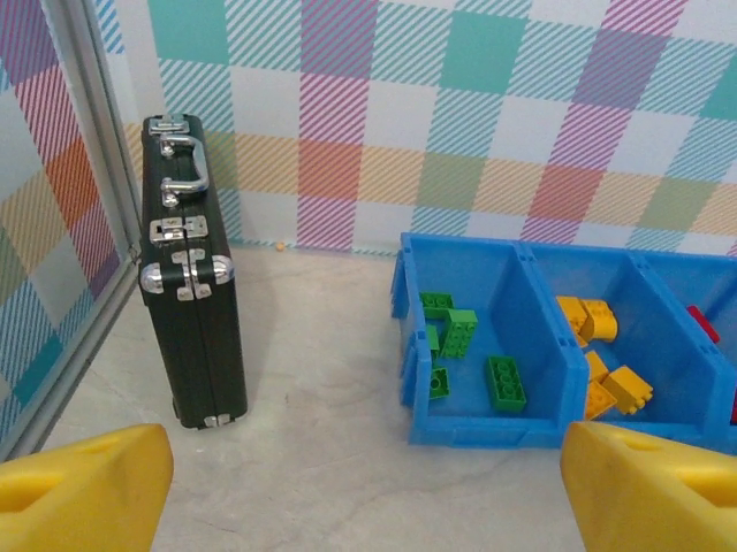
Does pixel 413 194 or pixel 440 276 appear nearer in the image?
pixel 440 276

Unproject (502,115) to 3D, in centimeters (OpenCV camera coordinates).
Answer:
(18.6, -21.4, 59.5)

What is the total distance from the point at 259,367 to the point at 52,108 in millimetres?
377

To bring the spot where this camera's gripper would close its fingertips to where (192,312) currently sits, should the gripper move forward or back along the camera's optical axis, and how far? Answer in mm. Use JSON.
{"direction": "forward", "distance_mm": 244}

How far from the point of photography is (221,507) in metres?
0.401

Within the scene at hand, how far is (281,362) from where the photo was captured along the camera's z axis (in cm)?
53.0

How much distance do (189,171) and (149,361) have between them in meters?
0.232

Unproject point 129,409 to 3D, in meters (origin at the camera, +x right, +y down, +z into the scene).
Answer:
(-0.240, 0.137, 0.463)

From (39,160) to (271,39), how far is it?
0.296 meters

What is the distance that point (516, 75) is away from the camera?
0.563 meters

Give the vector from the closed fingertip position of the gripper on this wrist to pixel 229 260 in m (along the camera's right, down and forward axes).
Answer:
(-0.099, -0.048, 0.243)

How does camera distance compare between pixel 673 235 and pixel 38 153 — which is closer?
pixel 38 153

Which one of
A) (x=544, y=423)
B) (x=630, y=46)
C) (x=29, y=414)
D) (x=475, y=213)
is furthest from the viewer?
(x=475, y=213)

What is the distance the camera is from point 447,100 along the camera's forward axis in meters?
0.583

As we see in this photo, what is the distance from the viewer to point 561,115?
59.5cm

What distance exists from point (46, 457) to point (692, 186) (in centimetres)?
81.4

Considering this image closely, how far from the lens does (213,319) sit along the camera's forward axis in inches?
13.75

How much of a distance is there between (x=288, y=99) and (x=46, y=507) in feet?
1.924

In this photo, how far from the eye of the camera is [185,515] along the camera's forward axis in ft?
1.286

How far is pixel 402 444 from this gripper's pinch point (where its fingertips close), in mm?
401

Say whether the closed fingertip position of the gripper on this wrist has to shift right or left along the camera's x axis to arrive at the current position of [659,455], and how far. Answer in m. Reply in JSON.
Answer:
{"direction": "right", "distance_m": 0.048}

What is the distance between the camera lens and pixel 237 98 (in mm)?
582

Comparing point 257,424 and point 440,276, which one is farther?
point 440,276

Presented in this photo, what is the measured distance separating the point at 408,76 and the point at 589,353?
41.0cm

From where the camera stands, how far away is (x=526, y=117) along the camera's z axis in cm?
59.7

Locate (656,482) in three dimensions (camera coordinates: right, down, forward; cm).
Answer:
(4.3, 3.0, 6.5)

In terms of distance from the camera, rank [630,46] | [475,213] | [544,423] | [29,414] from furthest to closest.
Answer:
[475,213] → [630,46] → [29,414] → [544,423]
